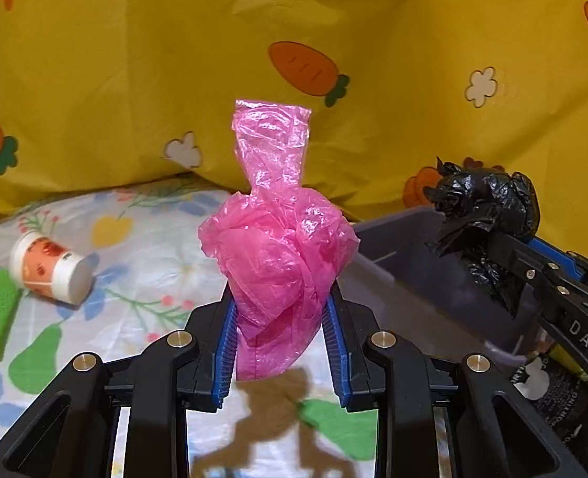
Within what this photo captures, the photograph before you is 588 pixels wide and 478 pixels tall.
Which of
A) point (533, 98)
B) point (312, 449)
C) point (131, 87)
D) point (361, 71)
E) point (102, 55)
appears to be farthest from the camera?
point (361, 71)

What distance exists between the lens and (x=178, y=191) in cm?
45.0

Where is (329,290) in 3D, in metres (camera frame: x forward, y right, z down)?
(0.102, 0.012, 0.017)

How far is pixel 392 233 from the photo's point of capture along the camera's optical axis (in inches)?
15.72

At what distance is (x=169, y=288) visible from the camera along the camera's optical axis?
32.0cm

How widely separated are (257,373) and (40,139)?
439mm

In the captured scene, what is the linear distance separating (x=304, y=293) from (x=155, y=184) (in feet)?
1.407

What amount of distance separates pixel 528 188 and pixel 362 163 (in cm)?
49.4

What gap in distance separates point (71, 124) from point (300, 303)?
1.277ft

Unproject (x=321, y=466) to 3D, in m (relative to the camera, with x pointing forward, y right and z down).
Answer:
(0.200, 0.023, 0.177)

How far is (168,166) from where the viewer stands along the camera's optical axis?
1.353ft

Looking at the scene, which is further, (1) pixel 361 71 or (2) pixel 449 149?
(1) pixel 361 71

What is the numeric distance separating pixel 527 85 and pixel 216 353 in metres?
0.516

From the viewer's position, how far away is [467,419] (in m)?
0.056

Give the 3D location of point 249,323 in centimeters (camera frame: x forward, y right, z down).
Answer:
(9.9, -1.4, 2.7)

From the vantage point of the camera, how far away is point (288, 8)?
0.401 metres

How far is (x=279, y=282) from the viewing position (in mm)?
93

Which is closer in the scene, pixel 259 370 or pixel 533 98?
pixel 259 370

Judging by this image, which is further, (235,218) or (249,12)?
(249,12)

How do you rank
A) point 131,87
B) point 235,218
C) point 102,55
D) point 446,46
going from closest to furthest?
point 235,218 → point 102,55 → point 131,87 → point 446,46

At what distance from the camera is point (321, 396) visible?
0.253 m

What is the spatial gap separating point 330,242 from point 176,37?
1.195ft

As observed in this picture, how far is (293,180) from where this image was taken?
0.130 m
